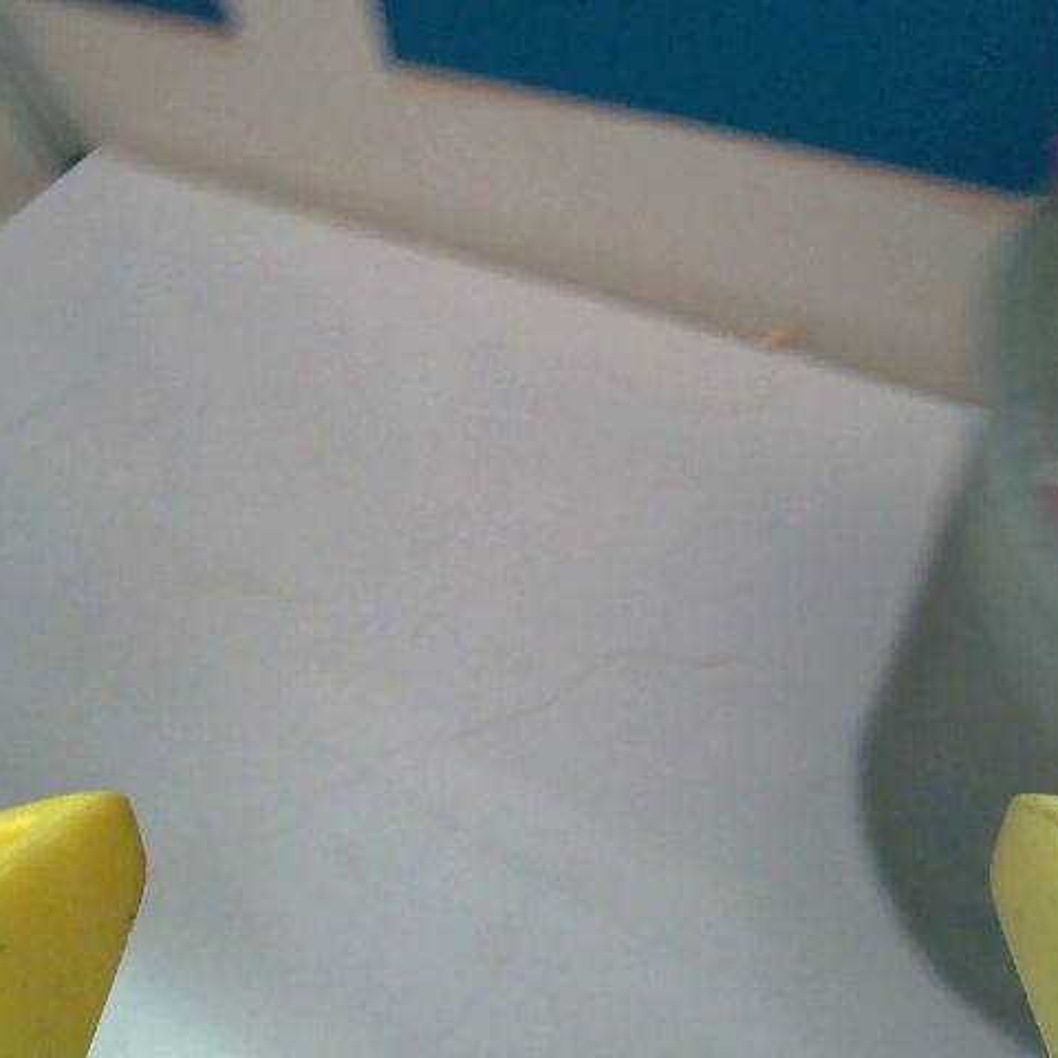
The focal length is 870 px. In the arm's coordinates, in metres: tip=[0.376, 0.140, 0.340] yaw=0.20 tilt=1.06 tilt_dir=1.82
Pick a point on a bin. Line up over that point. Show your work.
Bin: pixel (990, 728)
Spot straight below the gripper: (621, 1036)
Offset right in the image: about 0.103 m
Offset up in the image: about 0.061 m
Image right, in the arm's axes = (cos(yaw), sin(yaw)) = (cos(0.20), sin(0.20)) = (0.980, 0.199)
Image up, in the arm's axes = (-sin(yaw), cos(yaw)) = (-0.199, 0.980)
Move = offset right * image right + offset up * image up = 0.103 * (0.980, 0.199) + 0.061 * (-0.199, 0.980) = (0.089, 0.080) m
Goal = tip + move = (0.376, 0.140) + (0.089, 0.080) = (0.465, 0.220) m
Distance to move = sqrt(0.089^2 + 0.080^2) = 0.120 m
Lined up before the move (within 0.02 m)? 0.120 >= 0.02, so no
